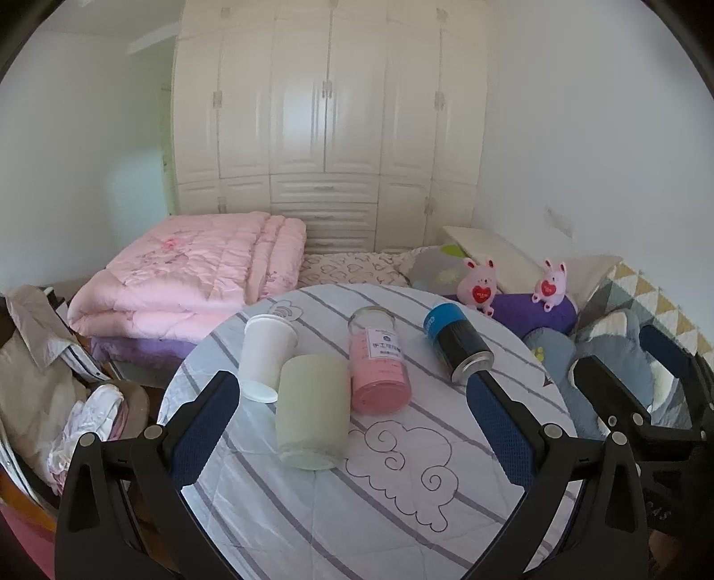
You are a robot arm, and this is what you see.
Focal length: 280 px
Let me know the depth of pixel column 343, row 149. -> It's 171.3 cm away.
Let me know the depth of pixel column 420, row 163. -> It's 178.5 cm away.
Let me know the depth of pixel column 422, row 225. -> It's 202.9 cm away.
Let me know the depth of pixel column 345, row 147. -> It's 171.1 cm away.
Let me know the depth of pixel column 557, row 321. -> It's 71.6 cm away.
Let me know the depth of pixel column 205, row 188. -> It's 174.1 cm away.
